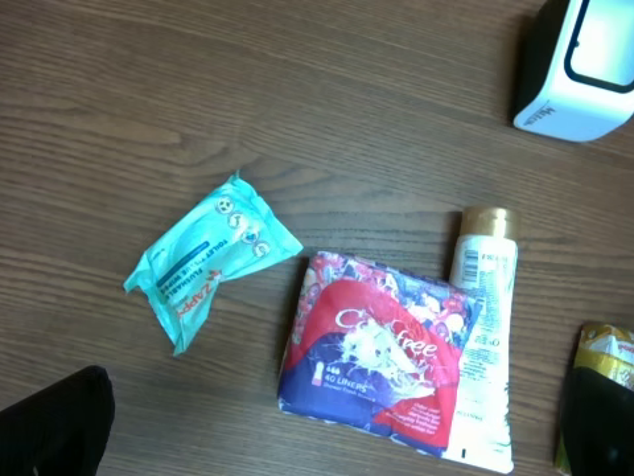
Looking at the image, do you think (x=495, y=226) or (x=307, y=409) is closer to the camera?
(x=307, y=409)

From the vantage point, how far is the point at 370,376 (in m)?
0.298

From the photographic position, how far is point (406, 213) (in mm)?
382

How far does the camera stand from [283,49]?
382 millimetres

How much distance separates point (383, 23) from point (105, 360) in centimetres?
37.8

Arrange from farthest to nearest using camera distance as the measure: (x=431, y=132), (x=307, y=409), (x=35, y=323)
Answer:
1. (x=431, y=132)
2. (x=35, y=323)
3. (x=307, y=409)

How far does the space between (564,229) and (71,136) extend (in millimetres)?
444

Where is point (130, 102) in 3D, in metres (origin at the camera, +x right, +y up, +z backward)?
(-0.155, 0.112, -0.359)

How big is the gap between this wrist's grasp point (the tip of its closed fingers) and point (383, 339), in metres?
0.213

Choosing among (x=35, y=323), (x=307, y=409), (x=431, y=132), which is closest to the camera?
(x=307, y=409)

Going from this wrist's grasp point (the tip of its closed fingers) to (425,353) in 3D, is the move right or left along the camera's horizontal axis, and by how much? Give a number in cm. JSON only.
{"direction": "right", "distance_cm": 7.6}

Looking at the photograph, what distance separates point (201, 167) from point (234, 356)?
0.159 metres

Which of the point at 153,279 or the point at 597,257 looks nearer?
the point at 153,279

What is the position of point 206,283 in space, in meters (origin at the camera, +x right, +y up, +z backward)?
(-0.085, -0.035, -0.333)

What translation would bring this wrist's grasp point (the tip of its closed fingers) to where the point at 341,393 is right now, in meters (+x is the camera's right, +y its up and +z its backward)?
(0.016, -0.075, -0.204)

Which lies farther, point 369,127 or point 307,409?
point 369,127

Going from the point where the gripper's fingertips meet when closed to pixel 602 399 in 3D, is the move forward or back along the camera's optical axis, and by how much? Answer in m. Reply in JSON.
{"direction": "back", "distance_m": 0.018}

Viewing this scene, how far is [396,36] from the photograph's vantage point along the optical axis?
1.304ft

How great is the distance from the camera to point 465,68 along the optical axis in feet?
1.325

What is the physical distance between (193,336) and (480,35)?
38.1 cm

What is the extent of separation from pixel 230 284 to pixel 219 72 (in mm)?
183

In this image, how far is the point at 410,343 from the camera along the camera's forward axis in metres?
0.301

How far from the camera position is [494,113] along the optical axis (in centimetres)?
40.3

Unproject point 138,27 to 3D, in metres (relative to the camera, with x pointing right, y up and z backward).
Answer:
(-0.152, 0.179, -0.366)

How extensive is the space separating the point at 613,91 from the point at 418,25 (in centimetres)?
17.9

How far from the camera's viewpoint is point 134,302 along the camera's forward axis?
0.345 metres

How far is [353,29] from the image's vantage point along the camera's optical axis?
392mm
